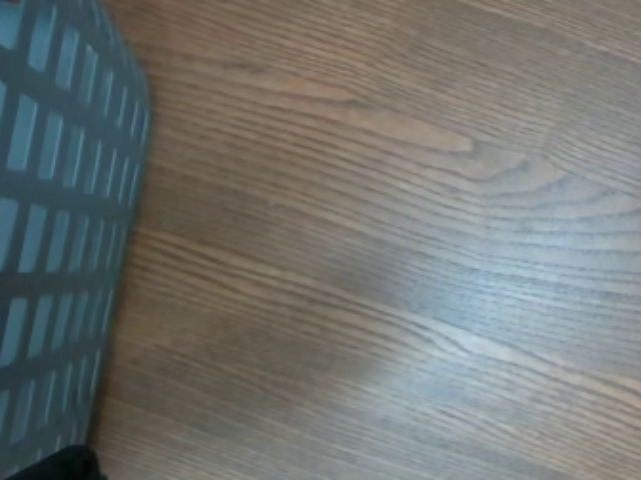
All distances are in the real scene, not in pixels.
Between the spot at pixel (x=247, y=391) and the spot at pixel (x=136, y=351), the distance is 7.5 cm.
The z-distance from the camera to the spot at pixel (x=136, y=351) is 41.3 cm.
The spot at pixel (x=247, y=391) lies at roughly 40.6 cm from the camera.
The camera is separated from the spot at pixel (x=296, y=115) by 41.6 cm.
The camera is separated from the spot at pixel (x=558, y=317) by 39.5 cm.
Measured from the camera, the spot at pixel (x=397, y=12) is 41.6 cm away.
From the viewpoint of this photo, the spot at pixel (x=195, y=433) is 40.6 cm away.
The range from the camera to the spot at pixel (x=260, y=151) is 41.6 cm.
